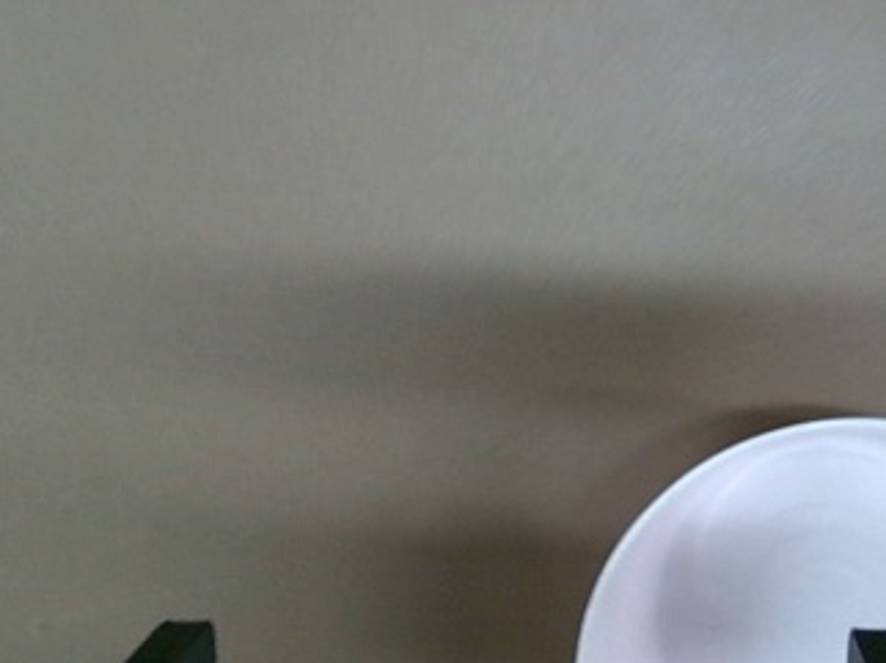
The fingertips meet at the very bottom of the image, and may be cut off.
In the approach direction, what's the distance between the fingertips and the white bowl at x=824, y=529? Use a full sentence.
To be level with the white bowl at x=824, y=529, the gripper must still advance 10.4 cm.
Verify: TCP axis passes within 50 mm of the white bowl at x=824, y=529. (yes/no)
no
